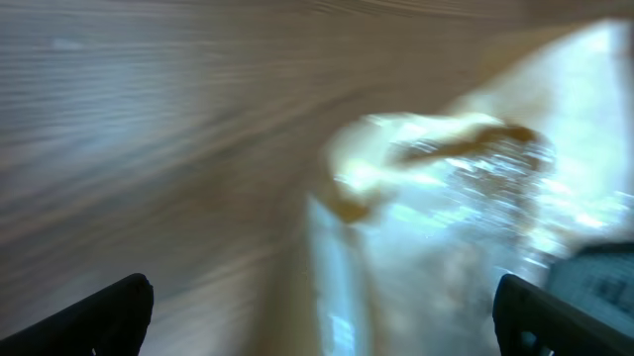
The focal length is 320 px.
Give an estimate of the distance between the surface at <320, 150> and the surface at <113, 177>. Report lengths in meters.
around 0.179m
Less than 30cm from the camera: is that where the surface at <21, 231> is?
yes
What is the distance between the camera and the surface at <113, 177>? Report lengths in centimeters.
around 20.9cm
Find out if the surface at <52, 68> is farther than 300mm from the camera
no
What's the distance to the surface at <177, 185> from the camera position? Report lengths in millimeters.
around 235mm
